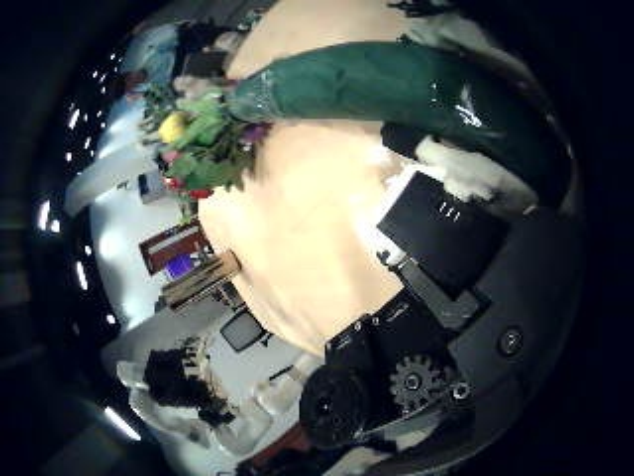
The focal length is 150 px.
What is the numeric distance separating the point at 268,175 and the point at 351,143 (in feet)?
0.45

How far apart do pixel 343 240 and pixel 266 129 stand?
0.18 metres

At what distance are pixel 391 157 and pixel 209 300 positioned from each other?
2.85 meters

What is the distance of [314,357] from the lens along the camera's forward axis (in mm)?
468

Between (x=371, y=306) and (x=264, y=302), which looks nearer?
(x=371, y=306)

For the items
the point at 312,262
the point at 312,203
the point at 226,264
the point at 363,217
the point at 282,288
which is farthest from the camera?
the point at 226,264

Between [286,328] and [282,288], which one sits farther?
[286,328]

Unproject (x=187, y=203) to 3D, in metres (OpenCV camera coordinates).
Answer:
(-2.630, -0.657, 2.533)

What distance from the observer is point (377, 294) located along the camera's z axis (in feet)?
0.58

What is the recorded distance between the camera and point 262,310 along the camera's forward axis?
582 mm

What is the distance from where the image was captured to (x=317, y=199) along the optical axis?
176mm

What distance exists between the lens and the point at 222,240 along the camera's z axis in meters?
0.52

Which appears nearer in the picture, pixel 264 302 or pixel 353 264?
pixel 353 264

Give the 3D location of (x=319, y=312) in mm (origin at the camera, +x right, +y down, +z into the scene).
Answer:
(15, 158, 284)

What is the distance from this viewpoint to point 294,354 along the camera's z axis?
1.83 metres

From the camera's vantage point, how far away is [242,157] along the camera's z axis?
19.8 cm

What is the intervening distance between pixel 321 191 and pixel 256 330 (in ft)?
7.13

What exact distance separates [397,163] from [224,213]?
430 millimetres

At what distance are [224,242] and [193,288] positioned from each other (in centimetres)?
20.1

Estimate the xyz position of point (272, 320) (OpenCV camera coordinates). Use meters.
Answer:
(-0.165, 0.354, 0.556)

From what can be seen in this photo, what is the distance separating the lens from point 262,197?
24.5cm

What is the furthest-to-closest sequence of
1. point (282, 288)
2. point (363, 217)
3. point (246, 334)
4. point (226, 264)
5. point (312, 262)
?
point (246, 334) → point (226, 264) → point (282, 288) → point (312, 262) → point (363, 217)

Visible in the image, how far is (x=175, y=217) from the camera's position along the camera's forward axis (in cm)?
300.9
